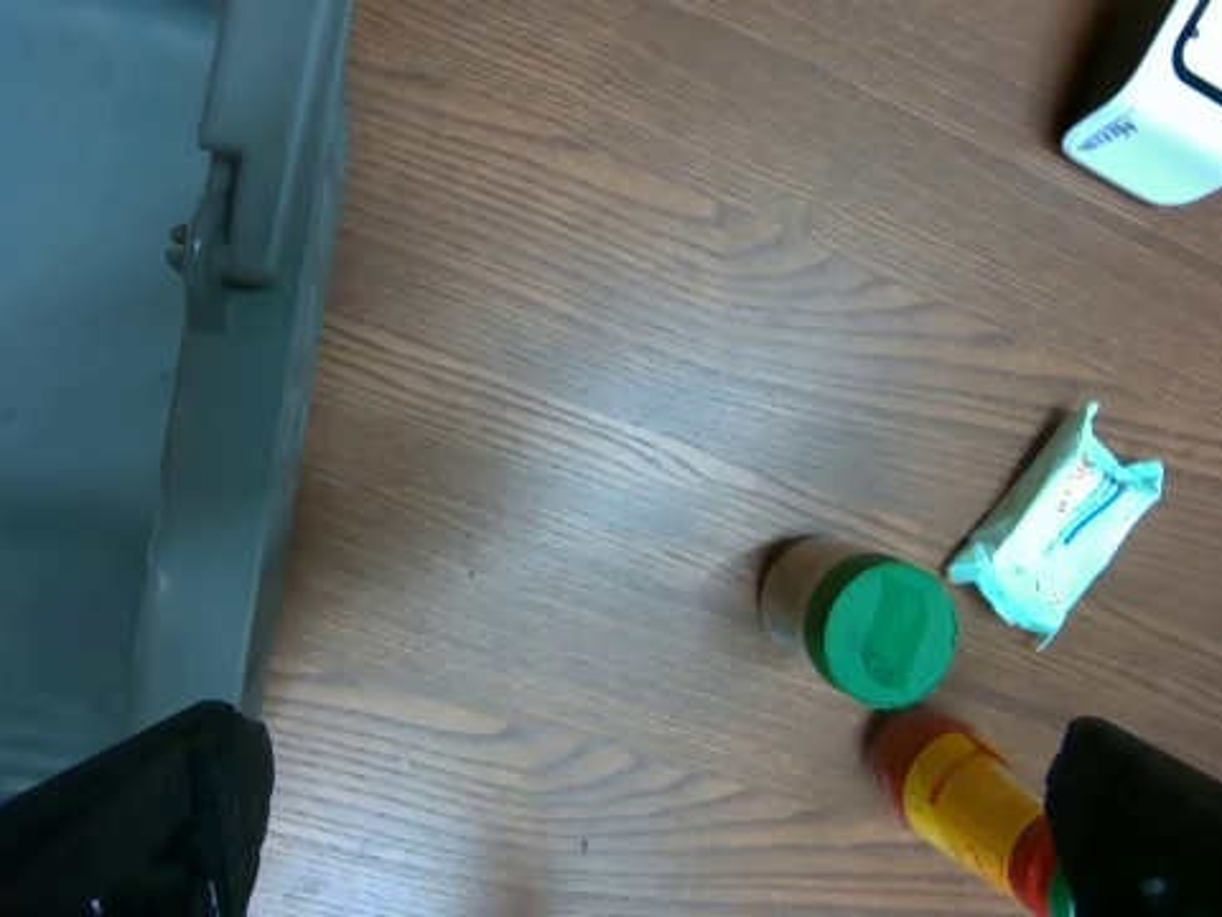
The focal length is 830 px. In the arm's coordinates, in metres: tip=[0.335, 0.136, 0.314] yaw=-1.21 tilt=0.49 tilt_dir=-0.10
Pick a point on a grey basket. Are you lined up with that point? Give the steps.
Grey basket: at (11, 383)
Spot straight below the gripper: (500, 513)
Offset right in the picture ≈ -0.212 m
Offset up in the picture ≈ 0.060 m
Picture right, in the arm's axes = (cos(yaw), sin(yaw)) = (cos(-1.21), sin(-1.21)) = (0.353, -0.936)
Picture up, in the arm's axes = (-sin(yaw), cos(yaw)) = (0.936, 0.353)
Move = offset right × picture right + offset up × picture up = -0.212 × (0.353, -0.936) + 0.060 × (0.936, 0.353) = (-0.019, 0.220) m
Target = tip + move = (0.335, 0.136) + (-0.019, 0.220) = (0.316, 0.356) m
Length of the move = √((-0.019)² + 0.220²) = 0.221 m
Lined up (within 0.02 m)? 0.221 ≥ 0.02, so no
